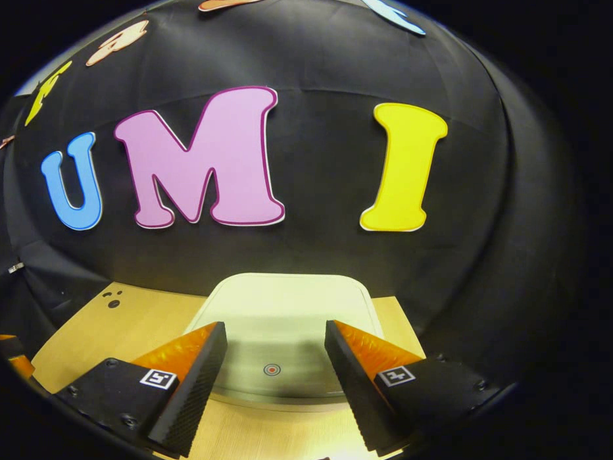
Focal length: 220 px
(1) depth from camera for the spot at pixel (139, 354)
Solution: 32.1 cm
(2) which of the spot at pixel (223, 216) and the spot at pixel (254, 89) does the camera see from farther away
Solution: The spot at pixel (223, 216)
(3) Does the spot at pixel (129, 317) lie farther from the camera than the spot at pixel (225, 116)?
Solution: Yes
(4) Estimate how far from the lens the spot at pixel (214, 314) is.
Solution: 20.4 cm
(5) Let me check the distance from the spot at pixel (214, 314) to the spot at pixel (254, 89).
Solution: 39.0 cm
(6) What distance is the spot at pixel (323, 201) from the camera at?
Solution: 40.7 cm
